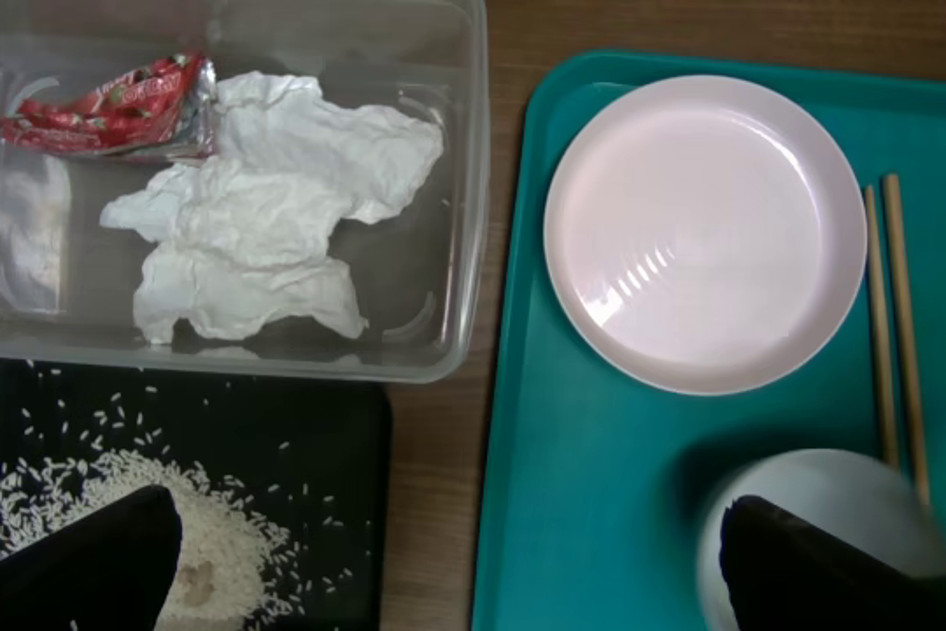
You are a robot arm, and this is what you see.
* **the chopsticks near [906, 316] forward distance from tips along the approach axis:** 23.9 cm.
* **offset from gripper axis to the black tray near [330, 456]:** Left 7.5 cm, down 15.6 cm.
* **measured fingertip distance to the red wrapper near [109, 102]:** 33.6 cm.
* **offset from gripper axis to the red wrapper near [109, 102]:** Left 19.5 cm, up 4.1 cm.
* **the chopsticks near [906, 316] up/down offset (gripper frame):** Down 7.9 cm.
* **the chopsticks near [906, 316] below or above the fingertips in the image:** Above.
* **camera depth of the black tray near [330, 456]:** 34.6 cm.
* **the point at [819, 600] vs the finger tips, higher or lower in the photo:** Lower.
